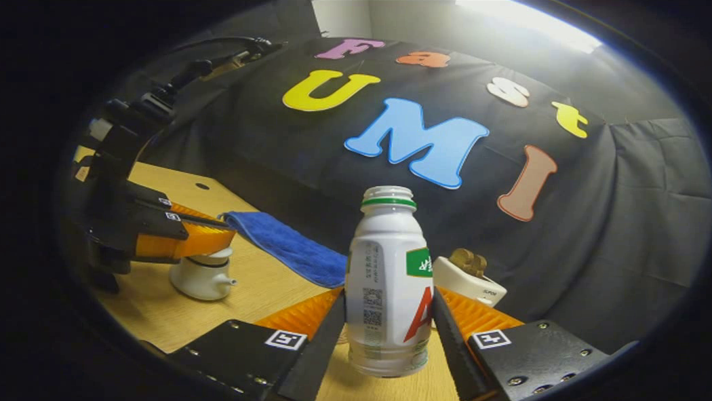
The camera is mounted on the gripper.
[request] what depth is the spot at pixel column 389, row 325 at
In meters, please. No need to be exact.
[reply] 0.11 m
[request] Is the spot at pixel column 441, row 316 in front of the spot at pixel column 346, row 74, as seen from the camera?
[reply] Yes
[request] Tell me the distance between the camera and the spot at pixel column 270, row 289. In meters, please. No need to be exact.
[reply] 0.28 m
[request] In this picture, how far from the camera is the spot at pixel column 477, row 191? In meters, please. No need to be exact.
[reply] 0.56 m
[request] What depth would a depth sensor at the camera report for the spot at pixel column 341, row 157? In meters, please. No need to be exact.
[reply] 0.69 m
